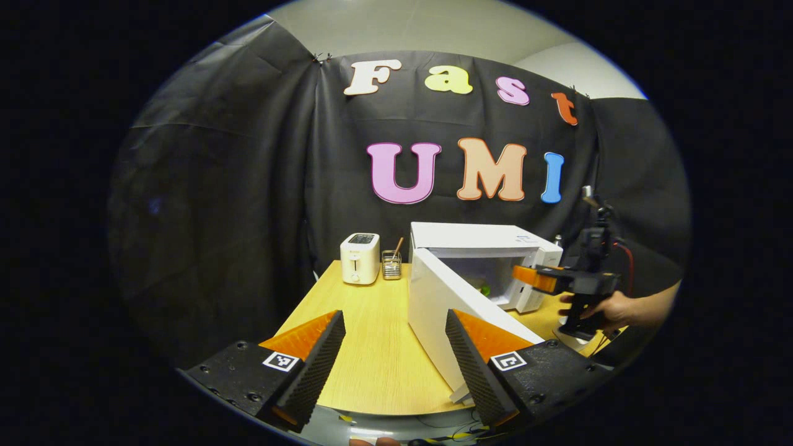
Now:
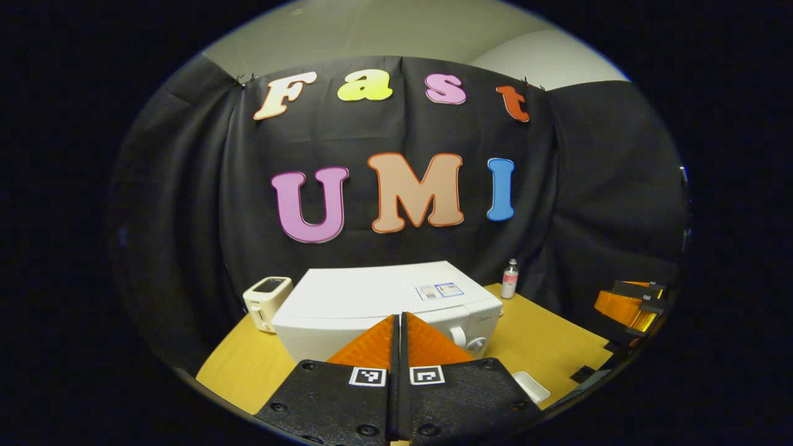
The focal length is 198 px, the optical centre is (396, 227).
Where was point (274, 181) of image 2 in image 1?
[369, 149]
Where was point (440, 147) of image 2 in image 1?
[510, 138]
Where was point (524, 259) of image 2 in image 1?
[565, 240]
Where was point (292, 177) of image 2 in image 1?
[388, 147]
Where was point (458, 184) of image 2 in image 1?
[522, 169]
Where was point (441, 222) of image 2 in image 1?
[507, 197]
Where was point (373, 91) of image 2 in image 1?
[456, 86]
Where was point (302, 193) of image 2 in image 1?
[397, 161]
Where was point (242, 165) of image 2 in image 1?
[336, 132]
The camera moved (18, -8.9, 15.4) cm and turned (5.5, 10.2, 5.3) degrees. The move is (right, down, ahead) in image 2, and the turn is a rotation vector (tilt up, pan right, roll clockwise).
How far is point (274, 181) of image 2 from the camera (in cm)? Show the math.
Same point in image 1: (369, 149)
Lens distortion: too large to triangulate
Depth by eye ≈ 61.6 cm
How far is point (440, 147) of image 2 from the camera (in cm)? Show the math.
Same point in image 1: (510, 138)
Lens distortion: too large to triangulate
Depth by eye ≈ 71.0 cm
